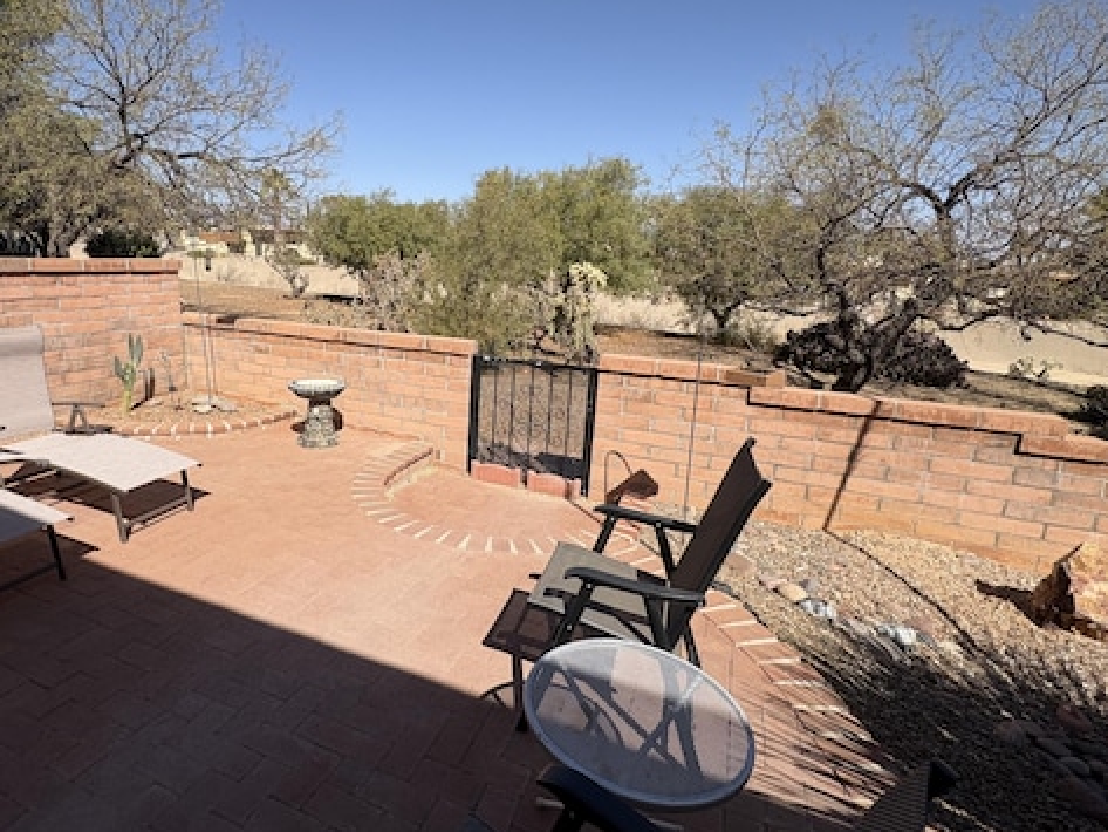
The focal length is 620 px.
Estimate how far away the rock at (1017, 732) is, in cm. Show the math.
Edge pixels: (994, 731), (1035, 733)
Actual size ~ 18.9 cm
Size in the image = sqrt((1035 - 994)**2 + (733 - 731)**2) = 41 px
Distance = focal length * actual size / size in the image = 620 * 18.9 / 41 = 285.8 cm
